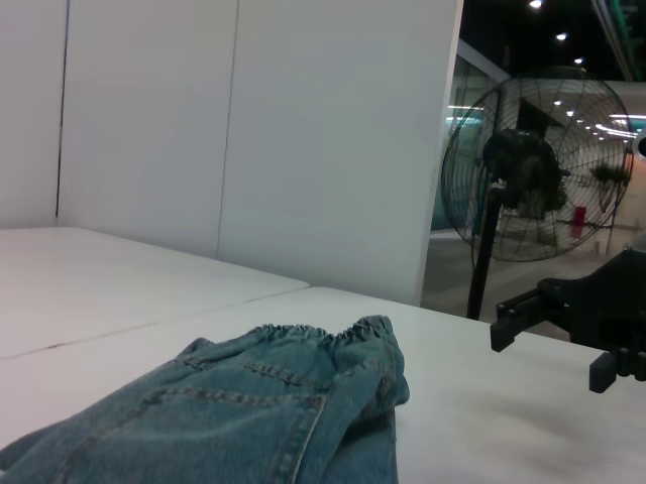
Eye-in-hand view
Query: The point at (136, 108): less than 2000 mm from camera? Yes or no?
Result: yes
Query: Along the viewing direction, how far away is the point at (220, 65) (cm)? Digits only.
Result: 110.6
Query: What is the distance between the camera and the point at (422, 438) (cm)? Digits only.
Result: 45.5
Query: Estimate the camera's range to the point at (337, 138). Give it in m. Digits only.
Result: 1.011
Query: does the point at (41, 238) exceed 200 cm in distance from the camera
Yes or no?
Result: no
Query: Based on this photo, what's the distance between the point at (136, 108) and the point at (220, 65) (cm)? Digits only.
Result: 20.5
